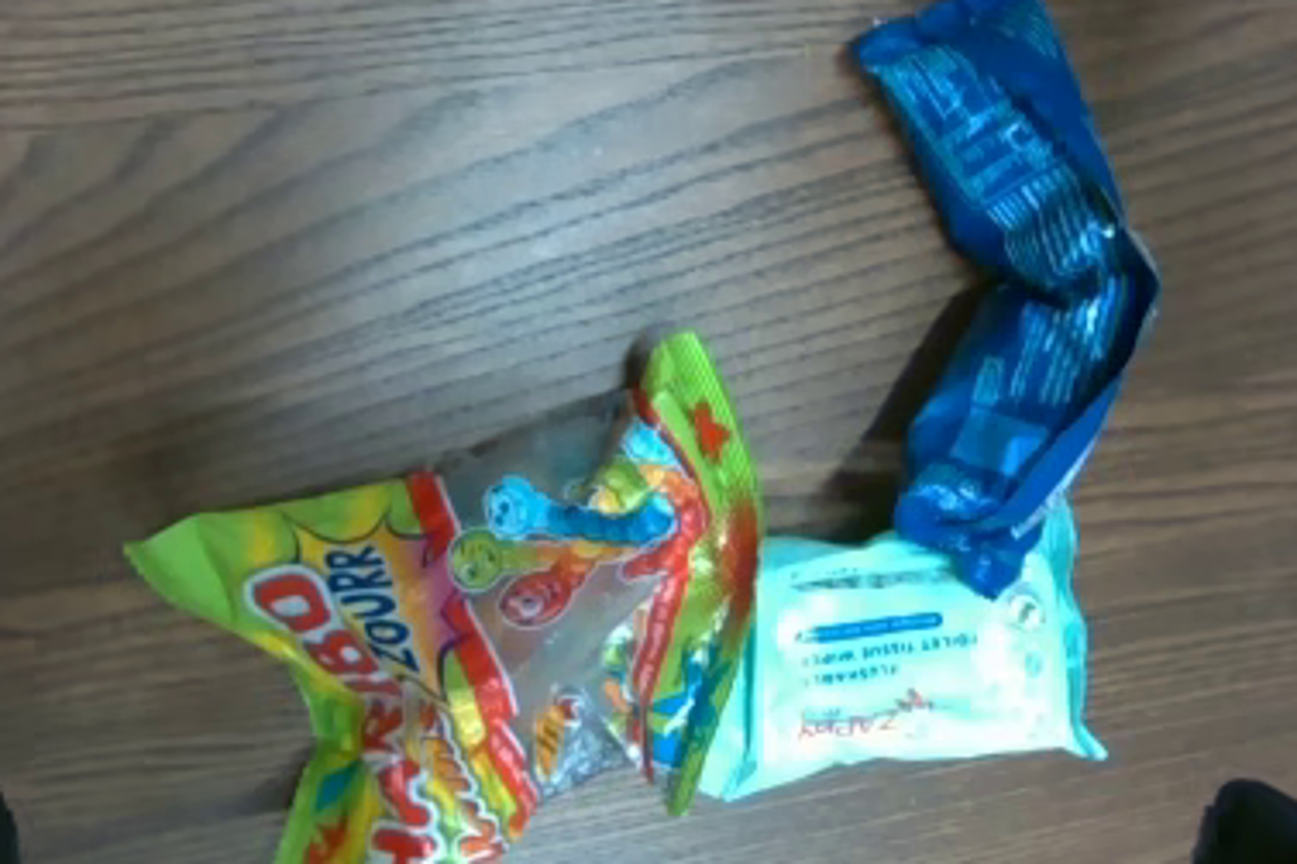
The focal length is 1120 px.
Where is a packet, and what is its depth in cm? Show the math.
Location: (903, 669)
Opposite edges: (878, 537), (902, 759)
Size in the image = √((902 − 878)² + (759 − 537)²) = 223 px
Real size ≈ 6.7 cm
Distance from the camera = focal length × real size / size in the image = 1120 × 6.7 / 223 = 33.7 cm
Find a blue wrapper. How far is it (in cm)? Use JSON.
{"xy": [971, 67], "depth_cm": 31.6}
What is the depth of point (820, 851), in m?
0.370
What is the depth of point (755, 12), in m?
0.331
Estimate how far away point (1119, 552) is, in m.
0.378
